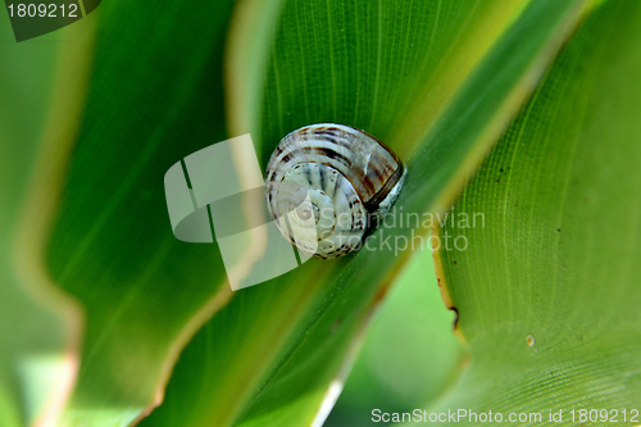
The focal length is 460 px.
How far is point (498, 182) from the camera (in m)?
0.037
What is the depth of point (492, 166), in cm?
3.6
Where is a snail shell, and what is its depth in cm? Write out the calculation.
Location: (331, 187)
Edges: (277, 226), (386, 146)
Span in the image = sqrt((386 - 277)**2 + (226 - 146)**2) = 135 px
True span ~ 1.5 cm
Distance = focal length * true span / span in the image = 460 * 1.5 / 135 = 5.1 cm
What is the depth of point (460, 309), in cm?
4.0
